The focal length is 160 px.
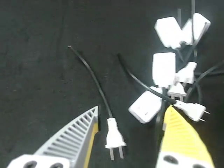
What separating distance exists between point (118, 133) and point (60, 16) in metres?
0.220

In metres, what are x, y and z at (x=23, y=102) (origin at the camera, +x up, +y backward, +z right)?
(-0.028, -0.231, -0.122)

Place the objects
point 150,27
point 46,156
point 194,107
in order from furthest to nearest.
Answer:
1. point 150,27
2. point 194,107
3. point 46,156

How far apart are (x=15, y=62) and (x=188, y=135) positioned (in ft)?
0.841

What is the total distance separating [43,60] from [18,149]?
5.13 inches

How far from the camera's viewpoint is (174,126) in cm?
9.4

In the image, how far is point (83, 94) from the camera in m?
0.238

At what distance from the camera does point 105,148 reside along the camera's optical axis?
216 mm

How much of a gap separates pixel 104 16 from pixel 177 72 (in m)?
0.157

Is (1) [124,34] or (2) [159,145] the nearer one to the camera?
(2) [159,145]

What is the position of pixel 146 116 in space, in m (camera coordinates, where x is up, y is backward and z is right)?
(-0.045, -0.213, 0.050)

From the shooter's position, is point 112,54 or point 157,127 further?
point 112,54

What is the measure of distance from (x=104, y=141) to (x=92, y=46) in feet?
0.488

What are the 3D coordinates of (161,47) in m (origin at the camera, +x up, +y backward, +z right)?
(0.059, -0.270, 0.091)

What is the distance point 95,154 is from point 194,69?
0.659ft

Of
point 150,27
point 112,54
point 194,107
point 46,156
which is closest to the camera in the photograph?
point 46,156

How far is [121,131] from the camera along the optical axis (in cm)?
22.3

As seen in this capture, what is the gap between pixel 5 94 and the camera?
0.233 metres

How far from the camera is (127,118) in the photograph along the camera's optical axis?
22.9 cm

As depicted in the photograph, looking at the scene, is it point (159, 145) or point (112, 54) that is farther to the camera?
point (112, 54)

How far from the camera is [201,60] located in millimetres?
265

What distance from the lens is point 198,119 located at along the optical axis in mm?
214

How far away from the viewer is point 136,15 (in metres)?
0.290
